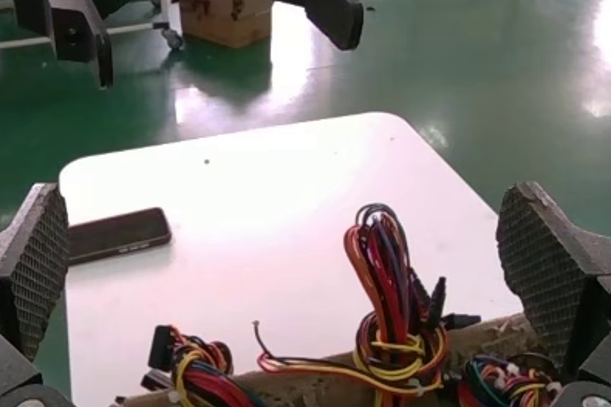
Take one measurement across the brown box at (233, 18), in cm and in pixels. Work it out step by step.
Actual size: about 42.9 cm
Edges: (181, 18), (269, 18)
Size in the image = 269 - 181 = 88 px
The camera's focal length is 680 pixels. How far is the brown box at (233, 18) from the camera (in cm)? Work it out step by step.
Depth = focal length * actual size / size in the image = 680 * 42.9 / 88 = 331.5 cm
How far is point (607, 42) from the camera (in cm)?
323.2
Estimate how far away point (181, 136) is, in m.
2.546
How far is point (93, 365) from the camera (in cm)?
72.6
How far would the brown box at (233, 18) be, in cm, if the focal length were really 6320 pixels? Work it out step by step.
Depth = focal length * actual size / size in the image = 6320 * 42.9 / 88 = 3081.0 cm
